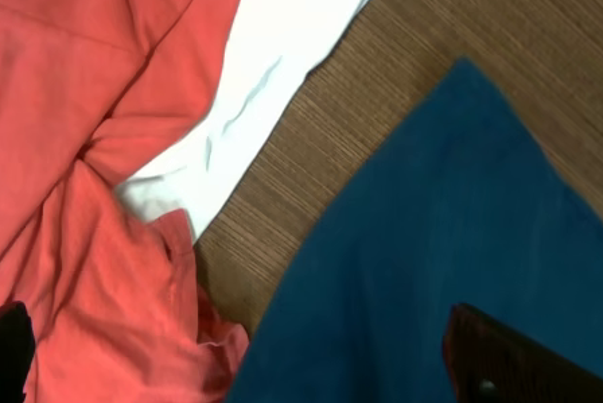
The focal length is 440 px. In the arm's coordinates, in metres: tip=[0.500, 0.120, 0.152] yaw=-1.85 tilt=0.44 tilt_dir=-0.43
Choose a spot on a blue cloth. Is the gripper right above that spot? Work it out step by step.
Blue cloth: at (458, 224)
Going straight down, the gripper lands at: (218, 222)
Gap right in the image ≈ 0.147 m
Gap up in the image ≈ -0.001 m
Image right, in the arm's axes = (cos(yaw), sin(yaw)) = (cos(-1.85), sin(-1.85)) = (-0.276, -0.961)
Image up, in the arm's axes = (-sin(yaw), cos(yaw)) = (0.961, -0.276)
Move = gap right · image right + gap up · image up = 0.147 · (-0.276, -0.961) + (-0.001) · (0.961, -0.276) = (-0.042, -0.141) m
Target = tip + move = (0.500, 0.120) + (-0.042, -0.141) = (0.458, -0.021) m
Length of the move = √((-0.042)² + (-0.141)²) = 0.147 m
Lined up (within 0.02 m)? 0.147 ≥ 0.02, so no
